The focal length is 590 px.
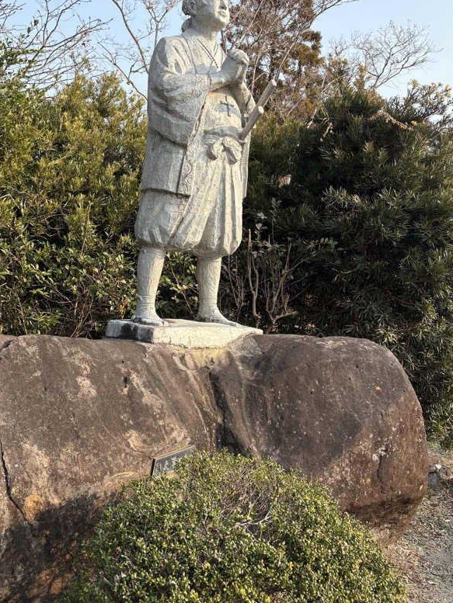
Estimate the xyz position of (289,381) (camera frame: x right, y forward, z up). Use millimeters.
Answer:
(413, 3960, -523)

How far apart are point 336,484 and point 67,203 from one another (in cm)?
404

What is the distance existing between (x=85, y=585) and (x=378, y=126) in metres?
5.94

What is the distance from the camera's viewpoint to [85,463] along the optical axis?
297cm

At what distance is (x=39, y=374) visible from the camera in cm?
309

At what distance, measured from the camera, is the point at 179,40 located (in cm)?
404

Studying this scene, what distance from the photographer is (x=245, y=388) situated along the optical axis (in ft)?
12.9

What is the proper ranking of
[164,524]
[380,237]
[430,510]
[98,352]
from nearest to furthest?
[164,524] < [98,352] < [430,510] < [380,237]

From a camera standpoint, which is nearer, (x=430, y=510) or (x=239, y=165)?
(x=239, y=165)

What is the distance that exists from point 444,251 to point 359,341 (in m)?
2.45

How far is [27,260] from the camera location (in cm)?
566

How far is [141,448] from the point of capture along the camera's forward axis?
325 cm

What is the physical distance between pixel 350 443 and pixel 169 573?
2.00m

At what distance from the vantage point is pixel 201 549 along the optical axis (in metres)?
2.20

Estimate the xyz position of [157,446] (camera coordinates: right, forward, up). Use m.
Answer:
(-0.39, 3.34, -0.81)

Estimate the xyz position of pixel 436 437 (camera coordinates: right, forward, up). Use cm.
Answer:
(235, 686, -152)

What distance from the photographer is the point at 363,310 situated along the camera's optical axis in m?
6.50

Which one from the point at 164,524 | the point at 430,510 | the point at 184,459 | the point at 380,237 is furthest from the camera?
the point at 380,237

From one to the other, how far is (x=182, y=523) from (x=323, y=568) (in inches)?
22.5

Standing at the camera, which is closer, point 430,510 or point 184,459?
point 184,459

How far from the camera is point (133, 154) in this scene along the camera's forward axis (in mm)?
7300

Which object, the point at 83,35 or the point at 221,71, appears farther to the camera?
the point at 83,35

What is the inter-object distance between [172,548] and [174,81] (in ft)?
9.57
